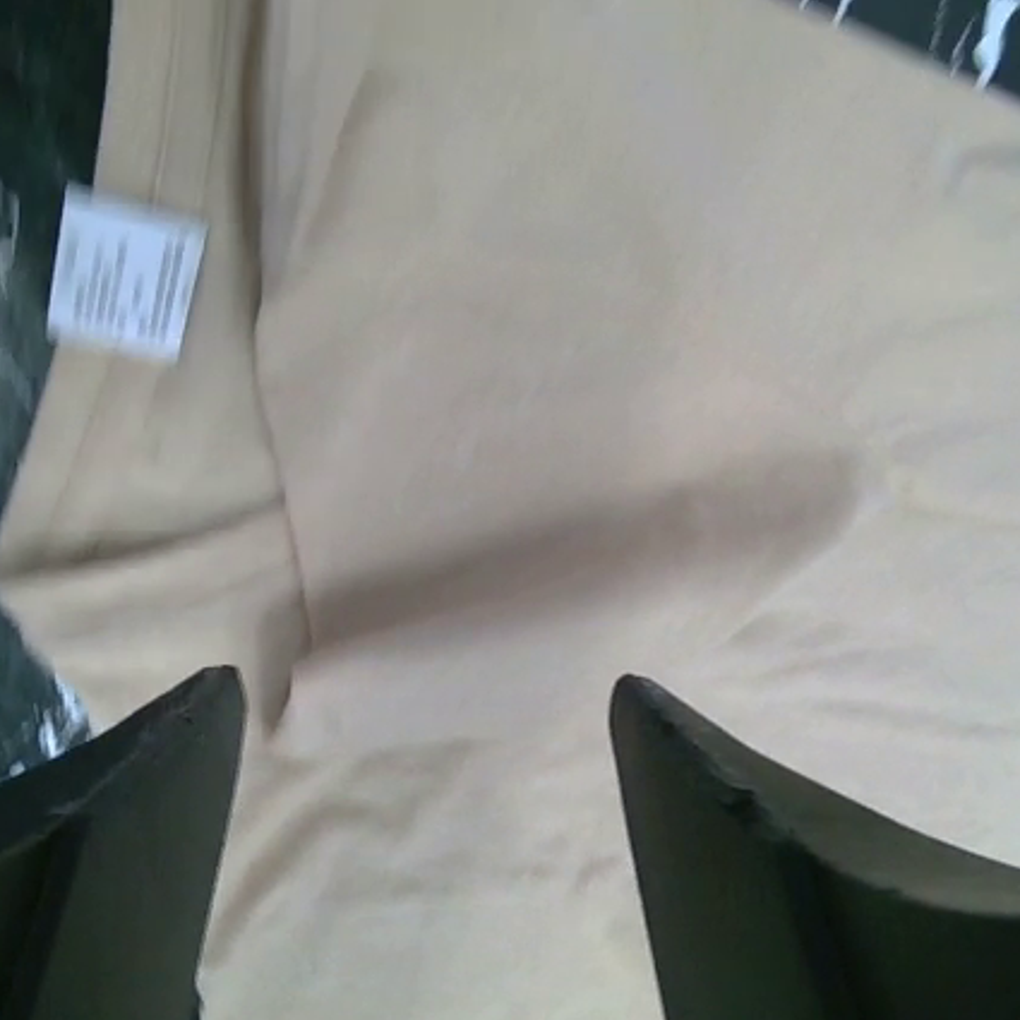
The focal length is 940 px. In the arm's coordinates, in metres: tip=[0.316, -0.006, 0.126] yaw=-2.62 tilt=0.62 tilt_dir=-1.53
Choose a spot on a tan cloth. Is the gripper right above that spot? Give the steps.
Tan cloth: pixel (718, 354)
Where the gripper would land: (299, 523)
Error right in the image ~ 0.124 m
Error up in the image ~ 0.043 m
Image right, in the arm's axes = (cos(yaw), sin(yaw)) = (cos(-2.62), sin(-2.62)) = (-0.867, -0.498)
Image up, in the arm's axes = (-sin(yaw), cos(yaw)) = (0.498, -0.867)
Move = error right * image right + error up * image up = 0.124 * (-0.867, -0.498) + 0.043 * (0.498, -0.867) = (-0.086, -0.099) m
Goal = tip + move = (0.316, -0.006) + (-0.086, -0.099) = (0.230, -0.105) m
Length of the move = sqrt((-0.086)**2 + (-0.099)**2) = 0.131 m
Lined up (within 0.02 m)? 0.131 >= 0.02, so no
